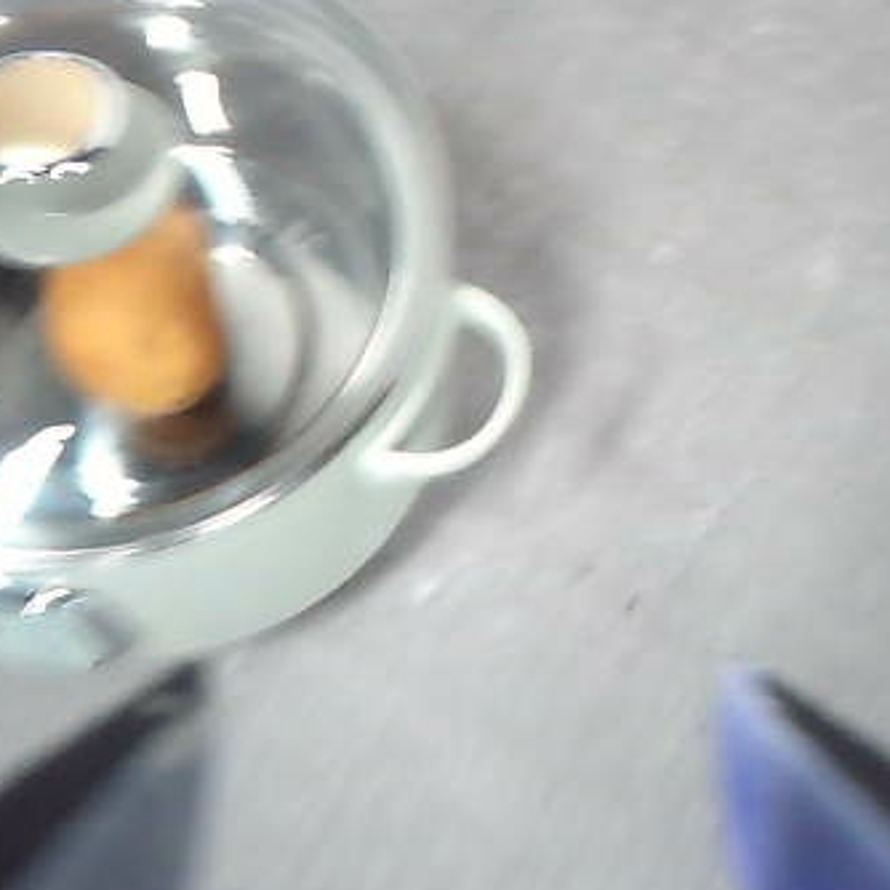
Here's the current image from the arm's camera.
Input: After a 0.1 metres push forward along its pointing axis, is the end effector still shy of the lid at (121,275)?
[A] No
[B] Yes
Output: B
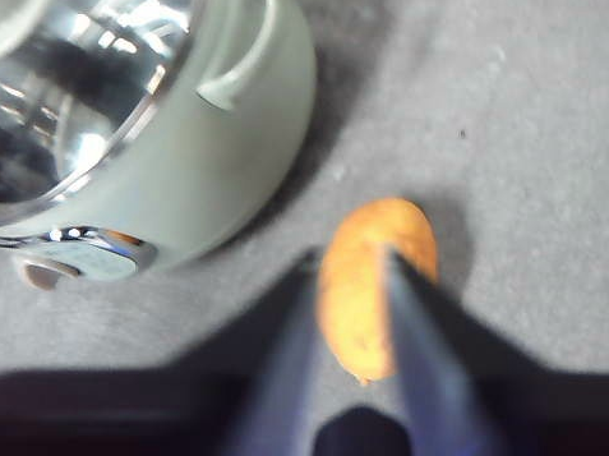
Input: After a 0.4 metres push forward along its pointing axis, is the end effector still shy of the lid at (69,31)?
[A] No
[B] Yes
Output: A
